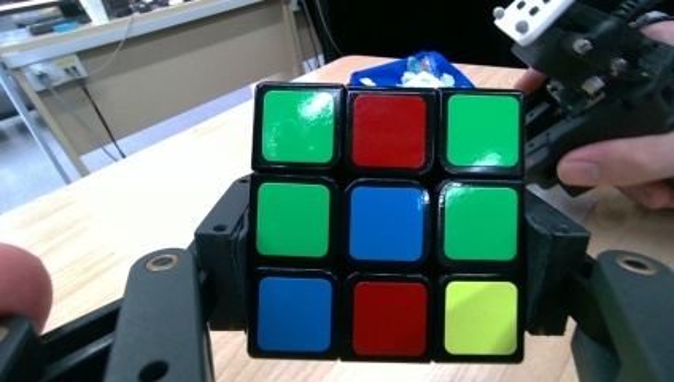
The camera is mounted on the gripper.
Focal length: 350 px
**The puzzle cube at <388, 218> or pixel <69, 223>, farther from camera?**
Pixel <69, 223>

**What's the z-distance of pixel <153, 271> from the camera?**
Approx. 6.5 centimetres

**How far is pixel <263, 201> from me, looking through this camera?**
Approx. 7.4 centimetres

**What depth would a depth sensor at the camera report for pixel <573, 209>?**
Approx. 23.7 centimetres

